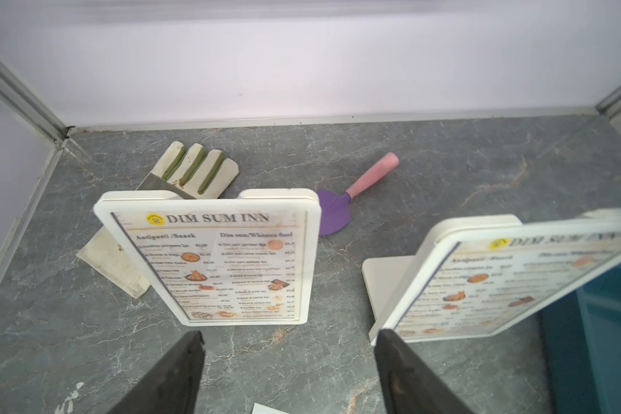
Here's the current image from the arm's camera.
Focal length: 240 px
What's the remaining forward stroke to the purple trowel?
Options: 0.285 m | 0.489 m
0.285 m
Find the distance between the DIM SUM INN menu @ (x=225, y=259) and the camera.
Options: 0.219 m | 0.127 m
0.219 m
How far should the hand move laterally to line up with the pink handle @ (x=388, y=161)?
Options: right 0.179 m | left 0.179 m
right 0.179 m
Side of the DIM SUM INN menu @ (x=225, y=259) with respect to the end effector: left or right?
Options: left | right
left
Is the purple trowel leftward or rightward of the gripper?
Options: right | left
right
What's the forward offset of the pink handle from the fingertips along the tool axis?
Options: 0.337 m | 0.503 m
0.337 m
